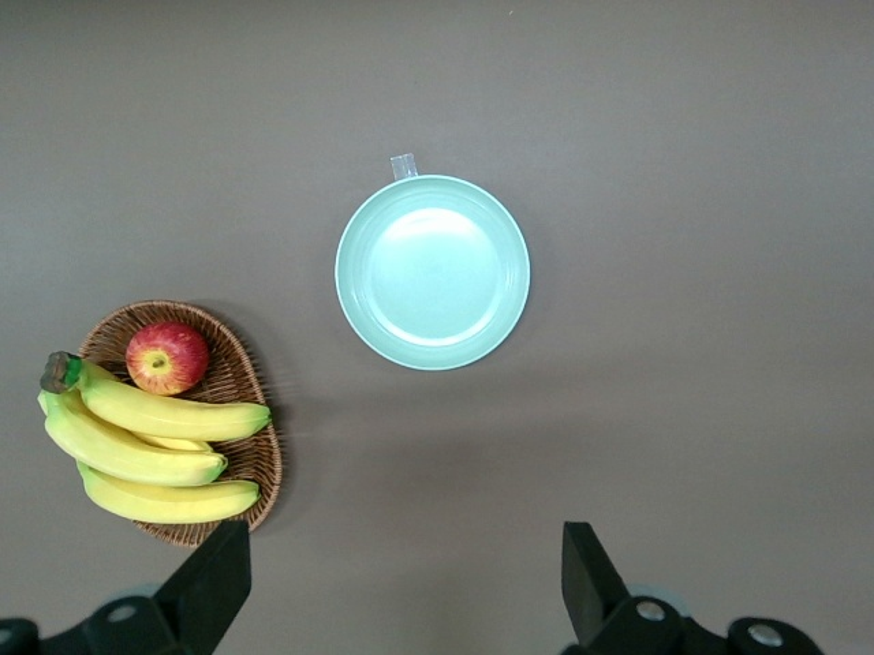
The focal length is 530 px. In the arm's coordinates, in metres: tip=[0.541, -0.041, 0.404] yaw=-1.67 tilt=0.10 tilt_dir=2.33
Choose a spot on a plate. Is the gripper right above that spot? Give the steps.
Plate: at (432, 272)
Going straight down, the gripper lands at: (455, 330)
Offset right in the image ≈ -0.024 m
Offset up in the image ≈ 0.062 m
Image right, in the arm's axes = (cos(yaw), sin(yaw)) = (cos(-1.67), sin(-1.67)) = (-0.099, -0.995)
Image up, in the arm's axes = (-sin(yaw), cos(yaw)) = (0.995, -0.099)
Move = offset right · image right + offset up · image up = -0.024 · (-0.099, -0.995) + 0.062 · (0.995, -0.099) = (0.064, 0.018) m
Target = tip + move = (0.541, -0.041) + (0.064, 0.018) = (0.605, -0.023) m
Length of the move = √(0.064² + 0.018²) = 0.066 m
Lined up (within 0.02 m)? 0.066 ≥ 0.02, so no
